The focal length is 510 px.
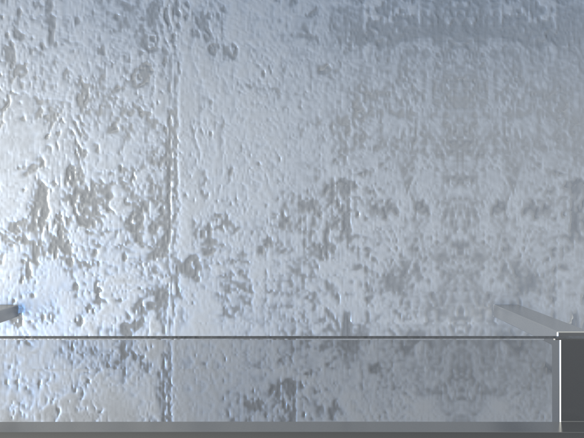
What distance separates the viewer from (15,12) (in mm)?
637

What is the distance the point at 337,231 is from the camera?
25.1 inches

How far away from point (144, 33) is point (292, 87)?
20cm

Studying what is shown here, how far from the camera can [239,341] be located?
1.47 ft

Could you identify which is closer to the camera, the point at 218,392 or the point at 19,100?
the point at 218,392

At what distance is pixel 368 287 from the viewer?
2.09 feet

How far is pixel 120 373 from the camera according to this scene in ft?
1.47

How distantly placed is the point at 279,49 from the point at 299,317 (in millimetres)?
339

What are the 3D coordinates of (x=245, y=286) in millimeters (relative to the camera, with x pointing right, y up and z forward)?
(-59, -85, 638)

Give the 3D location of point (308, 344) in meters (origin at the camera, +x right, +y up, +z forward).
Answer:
(0.01, -0.11, 0.45)

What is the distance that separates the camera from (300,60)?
0.64 metres

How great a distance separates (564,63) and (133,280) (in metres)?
0.61

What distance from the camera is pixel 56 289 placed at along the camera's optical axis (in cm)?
64

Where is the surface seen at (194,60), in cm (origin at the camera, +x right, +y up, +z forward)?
(-12, 20, 64)

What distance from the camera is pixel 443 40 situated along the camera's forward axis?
637mm

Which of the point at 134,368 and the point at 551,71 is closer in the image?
the point at 134,368

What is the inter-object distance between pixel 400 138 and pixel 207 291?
1.02 feet

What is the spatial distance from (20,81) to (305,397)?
52cm

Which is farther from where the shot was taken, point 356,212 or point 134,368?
point 356,212

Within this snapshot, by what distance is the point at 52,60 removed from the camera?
64 cm

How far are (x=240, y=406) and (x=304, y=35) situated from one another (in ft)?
1.46
